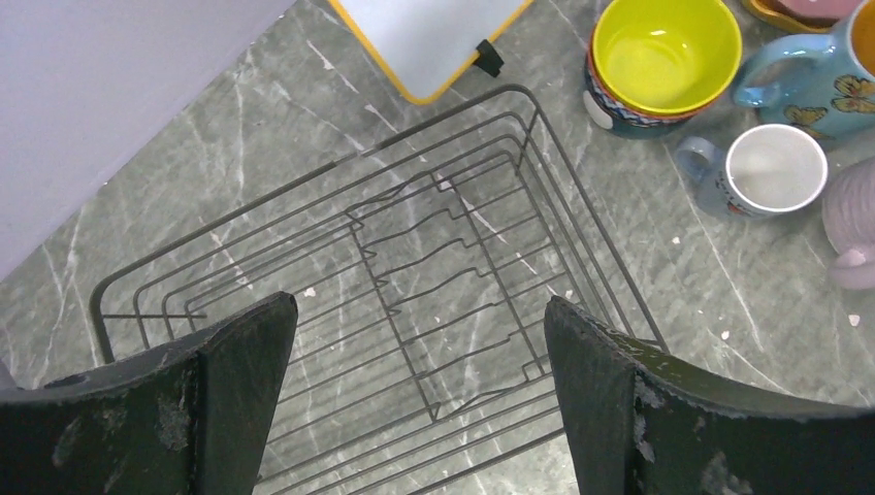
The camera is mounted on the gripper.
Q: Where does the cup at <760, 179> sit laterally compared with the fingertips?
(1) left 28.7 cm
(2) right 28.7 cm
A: (2) right 28.7 cm
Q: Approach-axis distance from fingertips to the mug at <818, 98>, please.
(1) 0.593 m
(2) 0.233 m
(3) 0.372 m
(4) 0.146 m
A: (2) 0.233 m
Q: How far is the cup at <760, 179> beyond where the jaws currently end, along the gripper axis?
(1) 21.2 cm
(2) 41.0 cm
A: (1) 21.2 cm
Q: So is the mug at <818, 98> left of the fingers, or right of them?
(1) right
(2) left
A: (1) right
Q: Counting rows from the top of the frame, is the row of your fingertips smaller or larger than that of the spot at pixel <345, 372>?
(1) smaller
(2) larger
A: (1) smaller
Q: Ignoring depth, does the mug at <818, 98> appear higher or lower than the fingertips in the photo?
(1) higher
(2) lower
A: (1) higher
